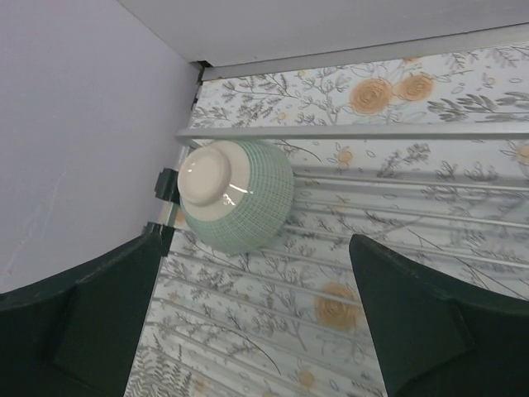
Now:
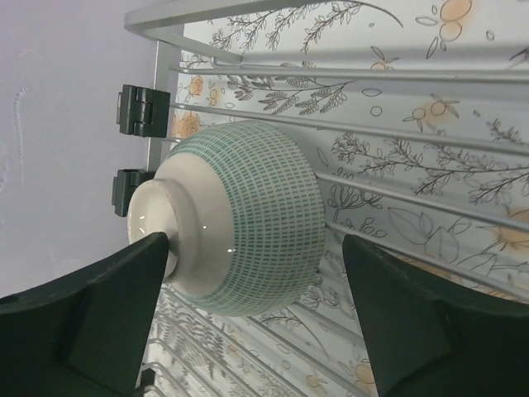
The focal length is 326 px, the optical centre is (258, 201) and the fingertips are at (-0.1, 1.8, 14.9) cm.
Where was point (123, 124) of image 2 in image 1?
[159, 191]
